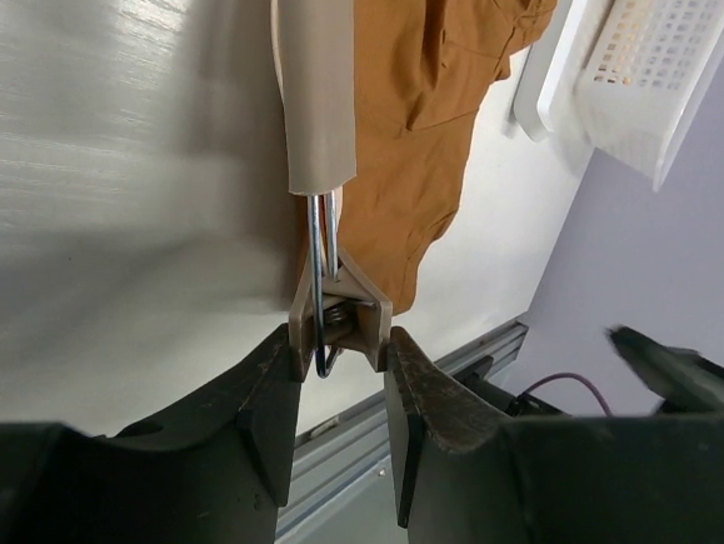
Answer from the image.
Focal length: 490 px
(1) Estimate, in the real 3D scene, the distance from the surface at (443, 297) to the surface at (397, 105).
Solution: about 0.218 m
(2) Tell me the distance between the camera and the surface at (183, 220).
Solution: about 0.165 m
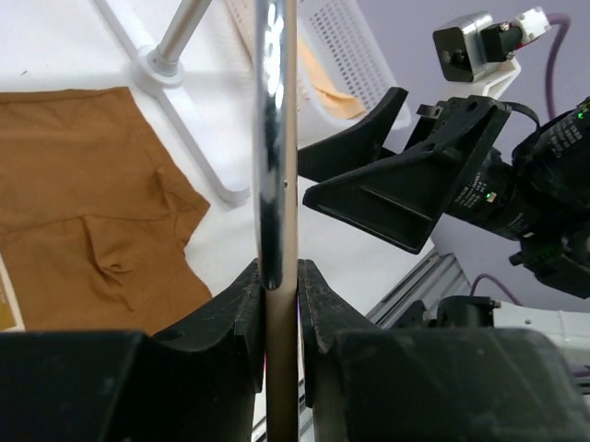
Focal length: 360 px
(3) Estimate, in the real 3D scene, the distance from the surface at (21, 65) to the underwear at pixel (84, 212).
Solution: about 0.159 m
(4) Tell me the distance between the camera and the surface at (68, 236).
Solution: about 0.317 m
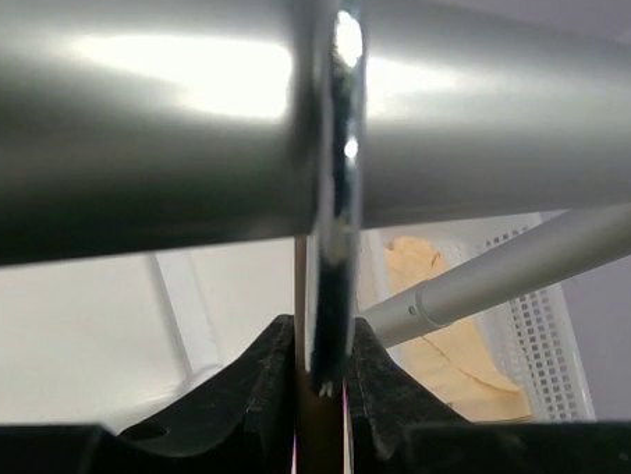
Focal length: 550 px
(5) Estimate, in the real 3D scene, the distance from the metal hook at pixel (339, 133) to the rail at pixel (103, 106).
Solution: about 0.027 m
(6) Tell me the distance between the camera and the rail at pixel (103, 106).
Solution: about 0.060 m
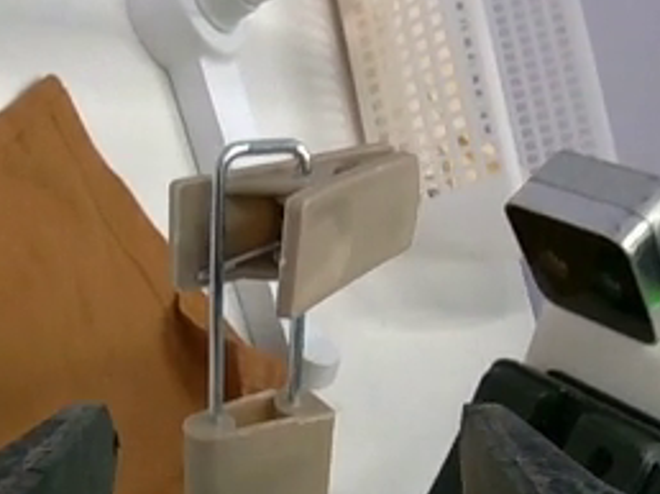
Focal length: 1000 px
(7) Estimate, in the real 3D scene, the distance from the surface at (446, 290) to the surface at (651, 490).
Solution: about 0.455 m
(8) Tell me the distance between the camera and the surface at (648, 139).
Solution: about 0.838 m
